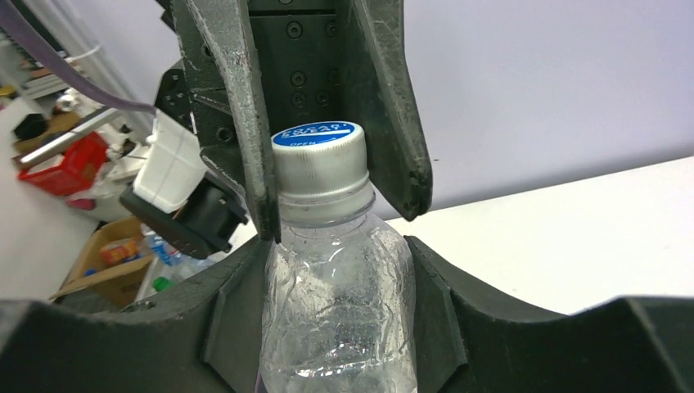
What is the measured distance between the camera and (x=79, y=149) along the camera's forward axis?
2.201m

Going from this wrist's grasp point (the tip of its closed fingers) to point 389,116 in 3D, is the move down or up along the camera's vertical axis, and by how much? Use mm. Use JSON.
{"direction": "up", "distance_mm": 37}

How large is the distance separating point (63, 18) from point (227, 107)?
1.885 ft

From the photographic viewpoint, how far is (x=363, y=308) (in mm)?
104

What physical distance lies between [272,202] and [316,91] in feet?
0.263

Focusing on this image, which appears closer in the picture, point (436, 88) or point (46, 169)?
point (436, 88)

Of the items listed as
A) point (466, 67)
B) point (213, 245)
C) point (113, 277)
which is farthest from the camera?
point (113, 277)

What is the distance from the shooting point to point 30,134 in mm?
2115

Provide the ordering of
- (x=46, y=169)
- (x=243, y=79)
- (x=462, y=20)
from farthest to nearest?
1. (x=46, y=169)
2. (x=462, y=20)
3. (x=243, y=79)

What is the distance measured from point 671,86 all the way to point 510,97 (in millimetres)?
285

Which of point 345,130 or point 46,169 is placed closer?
point 345,130

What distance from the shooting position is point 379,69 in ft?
0.295

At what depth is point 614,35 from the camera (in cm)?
55.9

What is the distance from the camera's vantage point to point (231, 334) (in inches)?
3.53

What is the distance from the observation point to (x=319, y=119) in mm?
148

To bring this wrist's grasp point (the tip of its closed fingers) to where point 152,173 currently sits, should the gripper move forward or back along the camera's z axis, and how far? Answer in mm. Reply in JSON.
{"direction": "forward", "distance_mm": 220}

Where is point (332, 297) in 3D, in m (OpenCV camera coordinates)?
(-0.003, 0.030, 0.105)

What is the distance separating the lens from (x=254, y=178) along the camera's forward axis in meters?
0.075

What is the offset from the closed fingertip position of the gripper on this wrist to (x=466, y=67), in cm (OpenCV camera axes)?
(20.6, -23.2, 44.0)

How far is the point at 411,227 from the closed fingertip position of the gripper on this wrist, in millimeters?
678

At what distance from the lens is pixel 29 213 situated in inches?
81.06

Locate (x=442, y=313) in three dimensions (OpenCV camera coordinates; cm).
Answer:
(2.4, 2.9, 8.8)

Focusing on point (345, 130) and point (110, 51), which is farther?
point (110, 51)

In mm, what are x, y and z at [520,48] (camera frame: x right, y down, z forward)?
(286, -239, 570)

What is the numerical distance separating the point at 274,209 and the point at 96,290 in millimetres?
1486

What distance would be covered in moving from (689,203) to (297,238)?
2.807 feet

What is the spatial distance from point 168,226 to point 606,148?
2.647ft
